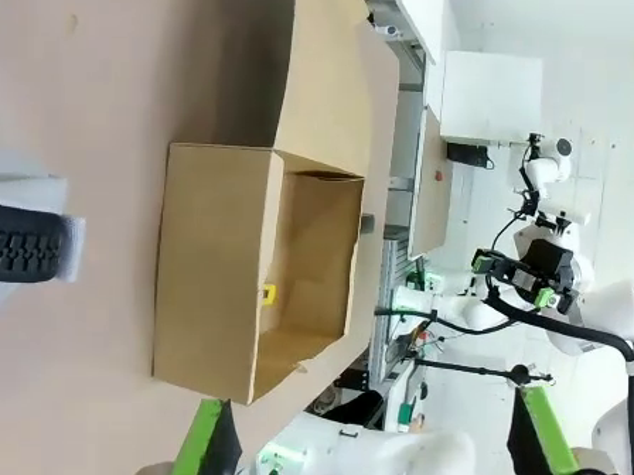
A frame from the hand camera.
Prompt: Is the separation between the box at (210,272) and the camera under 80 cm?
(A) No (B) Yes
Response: B

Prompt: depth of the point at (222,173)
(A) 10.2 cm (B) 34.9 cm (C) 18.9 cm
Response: B

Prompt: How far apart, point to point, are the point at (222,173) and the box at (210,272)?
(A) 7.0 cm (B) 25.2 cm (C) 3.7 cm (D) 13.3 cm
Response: A

